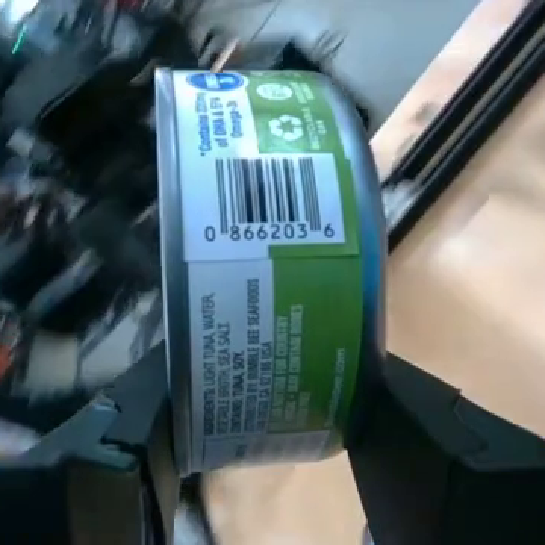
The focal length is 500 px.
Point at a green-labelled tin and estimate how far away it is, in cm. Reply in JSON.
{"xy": [267, 265], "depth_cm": 7.3}
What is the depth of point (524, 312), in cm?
39.9
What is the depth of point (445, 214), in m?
0.518
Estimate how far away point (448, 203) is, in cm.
52.4
